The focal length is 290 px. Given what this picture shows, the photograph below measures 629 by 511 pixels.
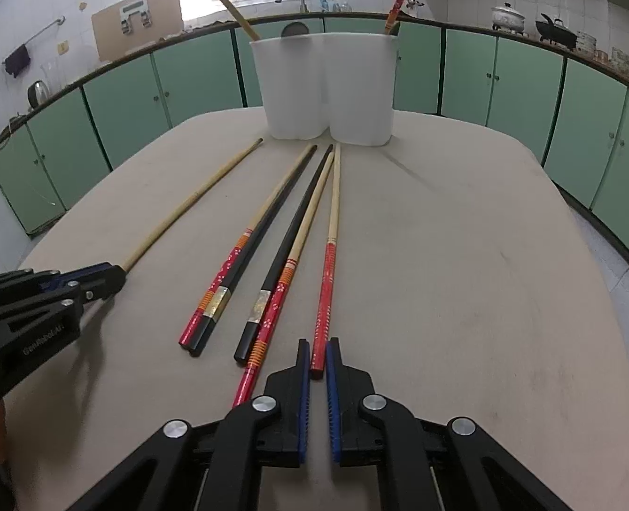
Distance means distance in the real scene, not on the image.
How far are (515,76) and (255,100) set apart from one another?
1.48m

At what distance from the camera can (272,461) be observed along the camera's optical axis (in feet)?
0.19

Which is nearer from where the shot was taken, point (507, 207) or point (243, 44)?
point (507, 207)

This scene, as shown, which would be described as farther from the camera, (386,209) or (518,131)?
(518,131)

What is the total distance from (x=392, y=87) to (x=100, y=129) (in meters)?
1.67

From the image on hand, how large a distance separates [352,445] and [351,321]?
0.08 meters

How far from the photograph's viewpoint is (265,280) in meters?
0.16

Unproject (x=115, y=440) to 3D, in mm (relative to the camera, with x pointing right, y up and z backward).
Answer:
(-97, -87, -92)

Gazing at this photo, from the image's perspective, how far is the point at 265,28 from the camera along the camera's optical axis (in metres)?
1.16

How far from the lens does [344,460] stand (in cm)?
5.9

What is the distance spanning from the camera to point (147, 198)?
0.26m

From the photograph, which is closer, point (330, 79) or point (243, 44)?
point (330, 79)

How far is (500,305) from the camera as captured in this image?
133 mm

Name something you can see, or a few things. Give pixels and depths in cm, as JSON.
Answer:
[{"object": "red-handled chopstick", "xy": [326, 282], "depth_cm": 15.2}]

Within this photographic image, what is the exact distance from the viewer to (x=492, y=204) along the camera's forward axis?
20.1 cm

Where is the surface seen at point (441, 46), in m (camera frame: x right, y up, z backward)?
(0.869, 1.476, -1.472)

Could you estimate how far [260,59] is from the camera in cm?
24.6

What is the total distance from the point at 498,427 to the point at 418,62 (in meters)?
2.09
